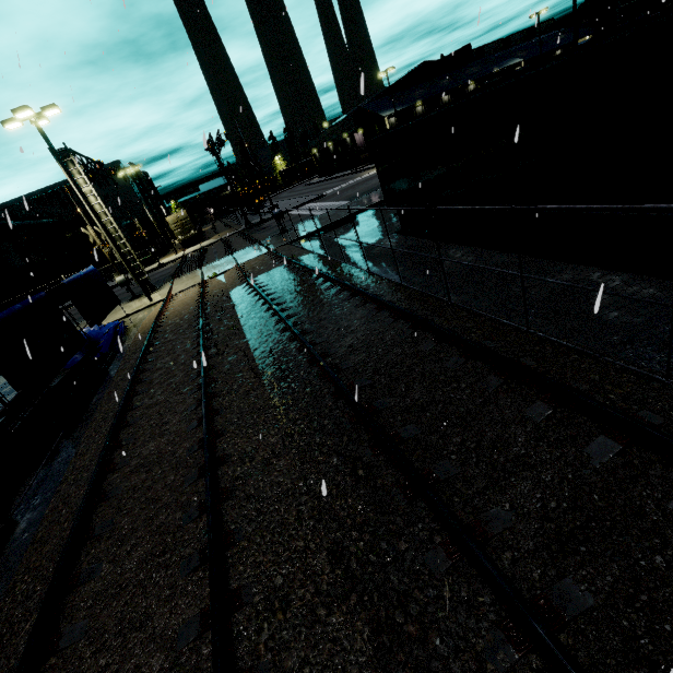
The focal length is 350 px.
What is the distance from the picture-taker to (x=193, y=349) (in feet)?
34.8

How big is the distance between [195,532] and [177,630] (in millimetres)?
1117

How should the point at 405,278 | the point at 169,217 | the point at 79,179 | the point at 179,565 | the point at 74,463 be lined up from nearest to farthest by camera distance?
the point at 179,565, the point at 74,463, the point at 405,278, the point at 79,179, the point at 169,217

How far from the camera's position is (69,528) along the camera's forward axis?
5.41 metres

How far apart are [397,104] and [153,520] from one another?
58.7 metres

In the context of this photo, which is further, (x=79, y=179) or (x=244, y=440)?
(x=79, y=179)

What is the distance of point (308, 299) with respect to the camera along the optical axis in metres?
10.8

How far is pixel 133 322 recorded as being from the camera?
1776 cm

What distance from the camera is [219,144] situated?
114 ft

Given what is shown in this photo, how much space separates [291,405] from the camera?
638 cm

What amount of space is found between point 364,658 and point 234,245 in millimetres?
31504

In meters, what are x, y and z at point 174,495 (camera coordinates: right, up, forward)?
(-2.47, -2.42, 5.25)

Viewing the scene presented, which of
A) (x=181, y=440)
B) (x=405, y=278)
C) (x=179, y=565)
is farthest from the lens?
(x=405, y=278)

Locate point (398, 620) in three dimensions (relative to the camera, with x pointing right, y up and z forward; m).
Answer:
(0.53, -2.46, 3.01)

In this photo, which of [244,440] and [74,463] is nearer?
[244,440]

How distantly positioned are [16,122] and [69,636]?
21.4 meters

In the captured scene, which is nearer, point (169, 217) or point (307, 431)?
point (307, 431)

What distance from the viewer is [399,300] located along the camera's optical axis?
27.7 ft

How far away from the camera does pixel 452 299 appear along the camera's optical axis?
7922mm

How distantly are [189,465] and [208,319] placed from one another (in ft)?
25.7

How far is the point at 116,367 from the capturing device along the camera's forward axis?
12.3m

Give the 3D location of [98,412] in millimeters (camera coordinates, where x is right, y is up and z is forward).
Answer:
(-6347, -2026, 9220)

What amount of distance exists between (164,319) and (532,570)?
15.6m
